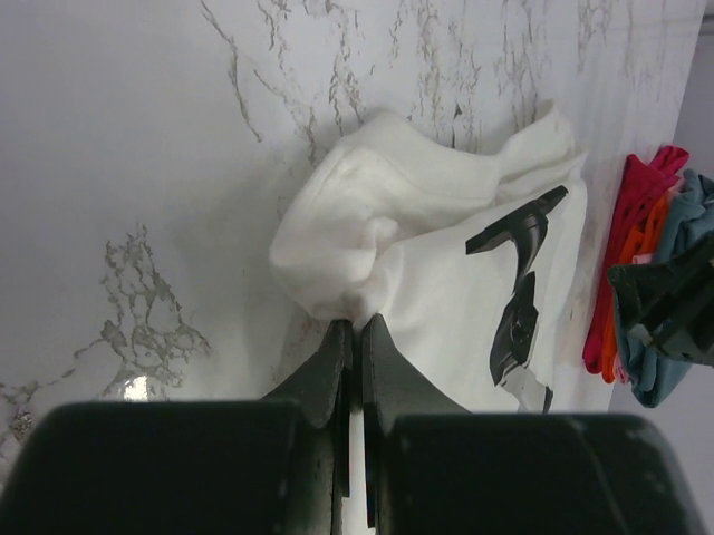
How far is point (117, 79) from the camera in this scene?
0.355ft

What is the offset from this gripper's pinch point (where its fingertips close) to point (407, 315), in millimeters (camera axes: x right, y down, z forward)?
(19, 0, 25)

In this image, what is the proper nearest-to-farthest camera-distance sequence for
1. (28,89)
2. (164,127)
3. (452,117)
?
(28,89)
(164,127)
(452,117)

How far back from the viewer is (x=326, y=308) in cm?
14.5

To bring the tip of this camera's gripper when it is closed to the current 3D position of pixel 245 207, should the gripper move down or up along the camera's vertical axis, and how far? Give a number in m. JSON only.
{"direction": "up", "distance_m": 0.039}

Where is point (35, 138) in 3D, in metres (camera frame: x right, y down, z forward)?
(-0.076, -0.030, 0.099)

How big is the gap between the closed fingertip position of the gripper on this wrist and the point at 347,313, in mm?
12

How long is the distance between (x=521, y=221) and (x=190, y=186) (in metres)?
0.17

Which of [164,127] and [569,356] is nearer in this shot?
[164,127]

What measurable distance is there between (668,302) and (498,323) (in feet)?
0.55

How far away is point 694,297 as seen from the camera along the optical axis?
0.957 feet

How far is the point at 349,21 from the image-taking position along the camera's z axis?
0.508 ft

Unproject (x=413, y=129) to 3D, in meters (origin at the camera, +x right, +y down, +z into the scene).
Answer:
(0.021, -0.058, 0.181)

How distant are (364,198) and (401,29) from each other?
2.75 inches

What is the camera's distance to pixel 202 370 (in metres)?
0.14

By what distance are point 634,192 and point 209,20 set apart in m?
0.44

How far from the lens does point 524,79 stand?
25.3cm

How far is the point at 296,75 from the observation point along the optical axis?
0.474 ft

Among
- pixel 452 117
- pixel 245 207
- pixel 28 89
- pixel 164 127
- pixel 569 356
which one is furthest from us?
pixel 569 356

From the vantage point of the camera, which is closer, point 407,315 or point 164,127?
point 164,127

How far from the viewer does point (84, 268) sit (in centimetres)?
11.3

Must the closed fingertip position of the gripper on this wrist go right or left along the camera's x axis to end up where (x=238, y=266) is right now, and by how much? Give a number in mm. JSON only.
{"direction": "left", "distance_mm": 40}

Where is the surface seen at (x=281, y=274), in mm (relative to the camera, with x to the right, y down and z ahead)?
(-28, 2, 148)

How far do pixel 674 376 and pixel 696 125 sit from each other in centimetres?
37.4

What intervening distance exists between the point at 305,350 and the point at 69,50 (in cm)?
12.2

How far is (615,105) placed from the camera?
14.82 inches
